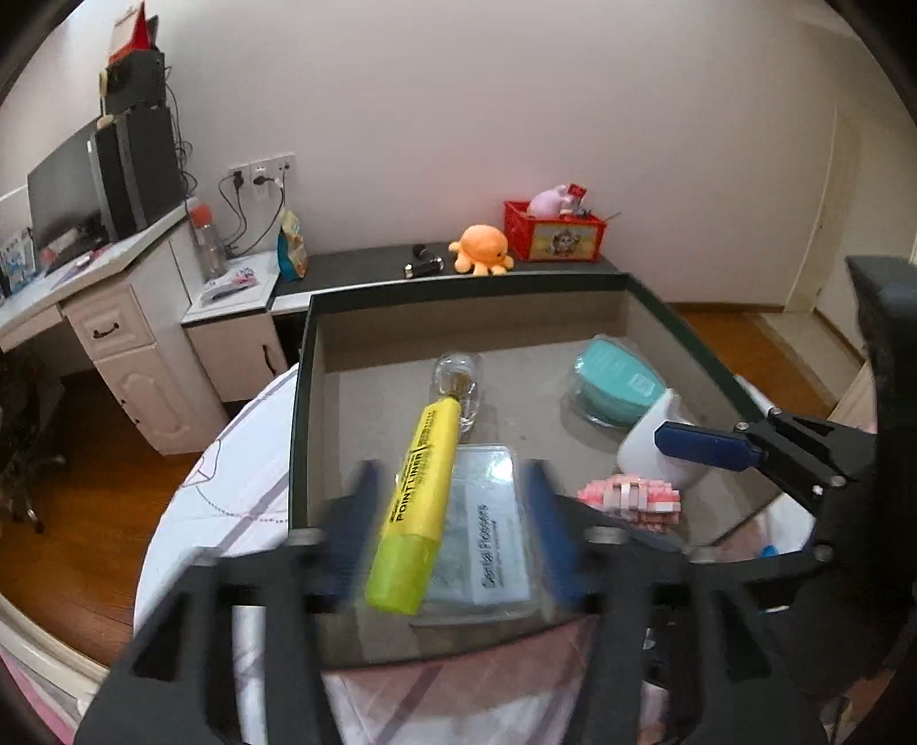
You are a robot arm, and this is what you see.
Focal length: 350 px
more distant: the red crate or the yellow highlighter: The red crate
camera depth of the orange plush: 997 mm
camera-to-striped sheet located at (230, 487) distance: 186 mm
